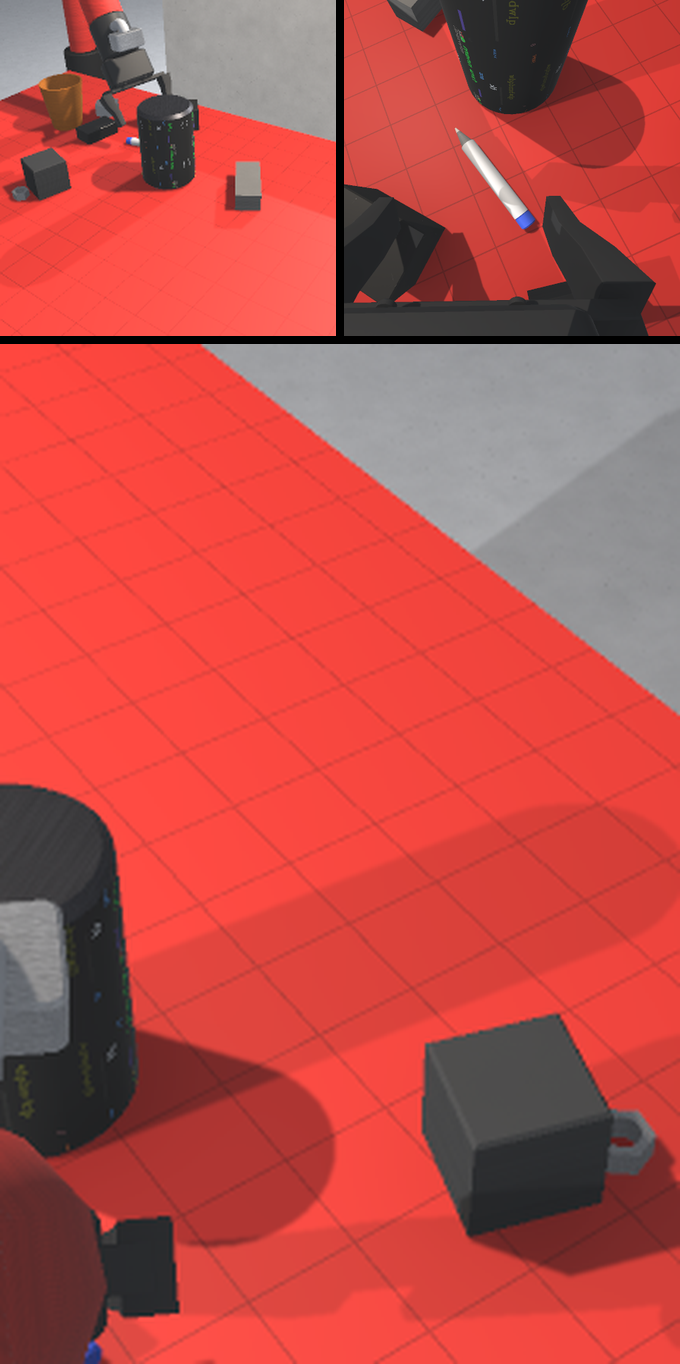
* **measured depth of the marker @ (x=496, y=181) (centimeters):** 14.2
* **distance to the spot at (x=637, y=229) minus distance to the block @ (x=402, y=252) (centimeters):** 4.1
* **the spot at (x=581, y=60) or the can @ (x=512, y=47) in front:** can @ (x=512, y=47)
* **sensor-to-spot at (x=356, y=38) distance (centimeters):** 17.7
* **camera proximity the spot at (x=493, y=168) vs the spot at (x=446, y=64):** spot at (x=493, y=168)
* **range the spot at (x=581, y=60) to the spot at (x=493, y=168) (centimeters):** 11.6
* **the spot at (x=647, y=202) → the spot at (x=631, y=133) length (centimeters):** 5.2
